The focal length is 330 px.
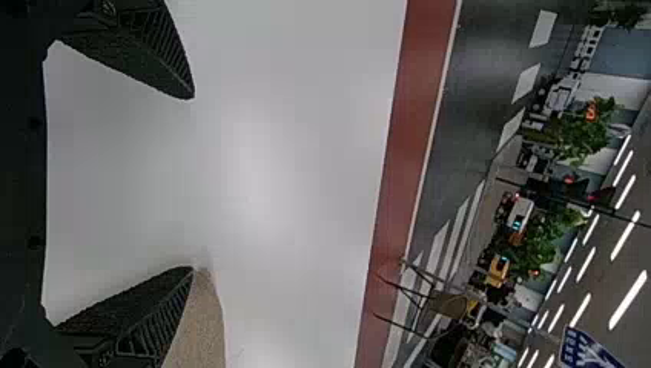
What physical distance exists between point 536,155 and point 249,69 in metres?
8.938

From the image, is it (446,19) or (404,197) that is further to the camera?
(404,197)

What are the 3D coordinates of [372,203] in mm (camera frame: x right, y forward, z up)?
(74, 529, -33)

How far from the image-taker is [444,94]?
10.169 feet

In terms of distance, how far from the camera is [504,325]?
906.9 centimetres

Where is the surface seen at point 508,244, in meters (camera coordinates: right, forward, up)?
(5.006, 9.029, -1.697)

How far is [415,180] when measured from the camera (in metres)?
3.227

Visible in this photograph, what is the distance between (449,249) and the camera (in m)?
5.269

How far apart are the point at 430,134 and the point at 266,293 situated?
3033mm

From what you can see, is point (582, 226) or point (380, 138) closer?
point (380, 138)

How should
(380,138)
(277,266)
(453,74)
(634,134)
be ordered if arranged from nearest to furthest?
1. (277,266)
2. (380,138)
3. (453,74)
4. (634,134)

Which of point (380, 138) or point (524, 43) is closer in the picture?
point (380, 138)

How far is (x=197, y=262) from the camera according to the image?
0.285m

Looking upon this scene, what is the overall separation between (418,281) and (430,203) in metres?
1.147

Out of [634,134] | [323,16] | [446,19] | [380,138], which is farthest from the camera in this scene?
[634,134]

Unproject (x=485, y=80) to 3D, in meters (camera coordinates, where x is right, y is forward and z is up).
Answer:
(1.945, 4.012, 1.242)

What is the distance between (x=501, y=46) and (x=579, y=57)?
811.8 centimetres

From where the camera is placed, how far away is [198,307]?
0.296m

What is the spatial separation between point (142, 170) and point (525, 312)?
11.403m

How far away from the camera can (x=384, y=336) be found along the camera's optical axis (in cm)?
408.8

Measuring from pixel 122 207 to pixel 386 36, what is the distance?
33.6 centimetres

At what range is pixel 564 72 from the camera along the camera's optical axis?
9.131 meters

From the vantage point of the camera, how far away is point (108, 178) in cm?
20.5
